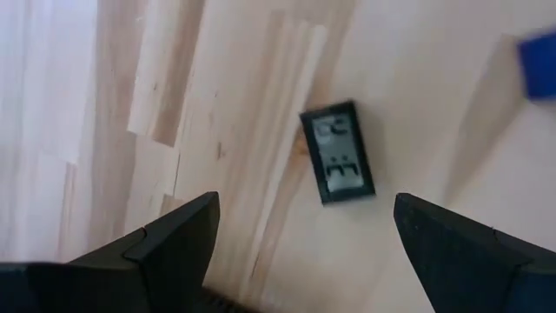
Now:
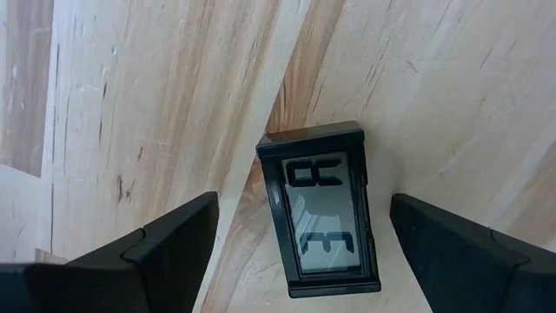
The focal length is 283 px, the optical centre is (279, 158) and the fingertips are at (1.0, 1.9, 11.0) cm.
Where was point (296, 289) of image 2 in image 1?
[326, 201]
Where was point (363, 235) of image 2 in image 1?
[362, 164]
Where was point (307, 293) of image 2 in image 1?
[333, 202]
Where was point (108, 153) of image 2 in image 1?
[214, 129]
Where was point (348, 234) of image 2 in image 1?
[354, 164]
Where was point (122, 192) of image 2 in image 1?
[221, 153]
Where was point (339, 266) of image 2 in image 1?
[350, 184]
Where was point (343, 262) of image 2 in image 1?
[352, 181]
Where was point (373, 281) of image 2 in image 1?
[371, 192]
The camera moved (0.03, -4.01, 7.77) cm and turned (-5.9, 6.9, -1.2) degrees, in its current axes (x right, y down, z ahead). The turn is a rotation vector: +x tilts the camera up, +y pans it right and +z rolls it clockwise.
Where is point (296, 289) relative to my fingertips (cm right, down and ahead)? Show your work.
Match in image 1: (326, 201)
Lens distortion: small
With the camera's turn undone = (326, 201) rotated by (5.9, -6.9, 1.2) degrees = (291, 172)
Parallax in y = 172 - 289 = -117 px
Pixels from centre = 172 - 158 = 14 px
Depth = (focal length × move down - pixels from centre × move ahead) / parallax = (283 × (-4.01) - 14 × 7.77) / (-117) = (-1134.83 - 108.78) / (-117) = -1243.61 / (-117) = 10.6 cm
Right of the camera = (x - centre x) × depth / focal length = (296 - 279) × 10.6 / 283 = 0.6 cm
Down from the camera = (y - centre y) × depth / focal length = (289 - 158) × 10.6 / 283 = 4.9 cm
From the fingertips = (right, down, depth) - fingertips = (0.6, 4.9, 10.6) - (1.0, 1.9, 11.0) = (-0.4, 3.0, -0.4) cm
Between the fingers? no
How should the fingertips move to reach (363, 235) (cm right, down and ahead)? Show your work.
Match in image 1: (362, 164)
Lens distortion: small
With the camera's turn undone = (362, 164) rotated by (5.9, -6.9, 1.2) degrees = (326, 136)
Parallax in y = 136 - 235 = -99 px
Pixels from centre = 136 - 158 = -22 px
Depth = (focal length × move down - pixels from centre × move ahead) / parallax = (283 × (-4.01) - (-22) × 7.77) / (-99) = (-1134.83 - (-170.94)) / (-99) = -963.89 / (-99) = 9.7 cm
Right of the camera = (x - centre x) × depth / focal length = (363 - 279) × 9.7 / 283 = 2.9 cm
Down from the camera = (y - centre y) × depth / focal length = (235 - 158) × 9.7 / 283 = 2.6 cm
From the fingertips = (right, down, depth) - fingertips = (2.9, 2.6, 9.7) - (1.0, 1.9, 11.0) = (1.9, 0.7, -1.3) cm
Between the fingers? yes
